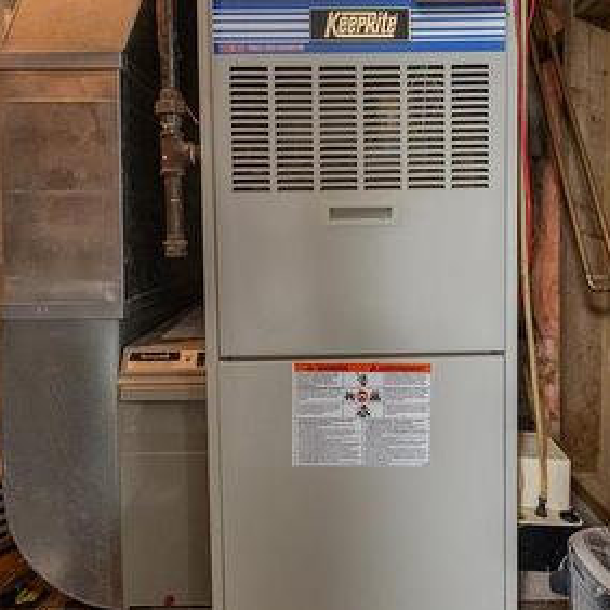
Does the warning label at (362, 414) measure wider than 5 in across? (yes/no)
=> Yes
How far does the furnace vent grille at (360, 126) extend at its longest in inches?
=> 14.7 in end to end.
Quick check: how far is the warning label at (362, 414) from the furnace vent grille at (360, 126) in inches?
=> 16.6 in
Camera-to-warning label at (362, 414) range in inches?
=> I'd estimate 39.6 in.
